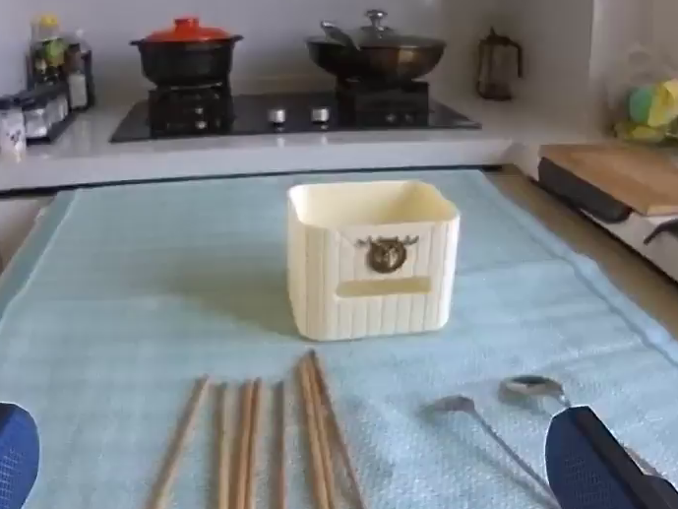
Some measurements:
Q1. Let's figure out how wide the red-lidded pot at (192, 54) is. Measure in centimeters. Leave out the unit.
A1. 20.0

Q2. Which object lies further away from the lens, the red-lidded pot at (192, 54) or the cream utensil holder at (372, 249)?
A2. red-lidded pot

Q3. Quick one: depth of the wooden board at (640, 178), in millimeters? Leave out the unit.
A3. 834

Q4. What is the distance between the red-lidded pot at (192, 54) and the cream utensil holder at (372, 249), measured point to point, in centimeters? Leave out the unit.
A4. 81.7

